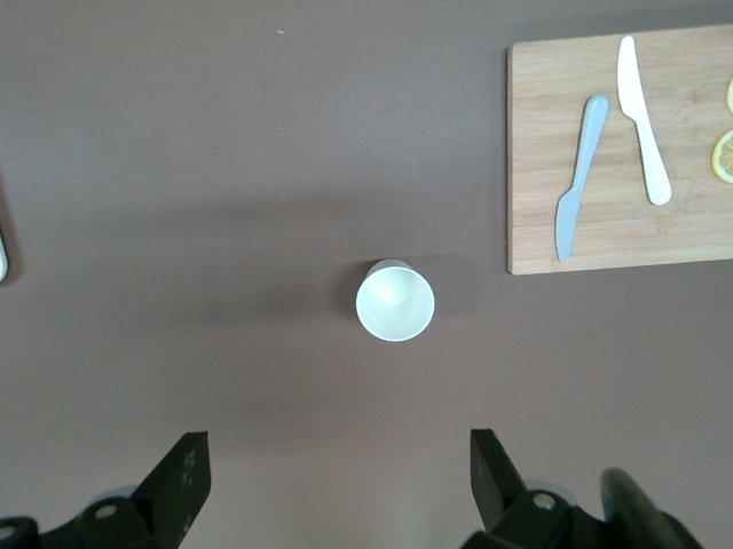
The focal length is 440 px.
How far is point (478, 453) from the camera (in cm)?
13.7
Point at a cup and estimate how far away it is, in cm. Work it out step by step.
Location: (395, 300)
Opposite edges: (374, 334), (416, 271)
Size in pixels = √((416 − 374)² + (334 − 271)²) = 76 px
Actual size ≈ 8.1 cm
Distance from the camera = focal length × actual size ÷ size in pixels = 440 × 8.1 ÷ 76 = 46.9 cm
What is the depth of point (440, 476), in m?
0.576
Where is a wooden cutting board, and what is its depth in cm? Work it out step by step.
Location: (685, 65)
Opposite edges: (509, 149), (711, 149)
Size in pixels = 711 − 509 = 202 px
Actual size ≈ 21.5 cm
Distance from the camera = focal length × actual size ÷ size in pixels = 440 × 21.5 ÷ 202 = 46.8 cm
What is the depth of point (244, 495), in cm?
58.0
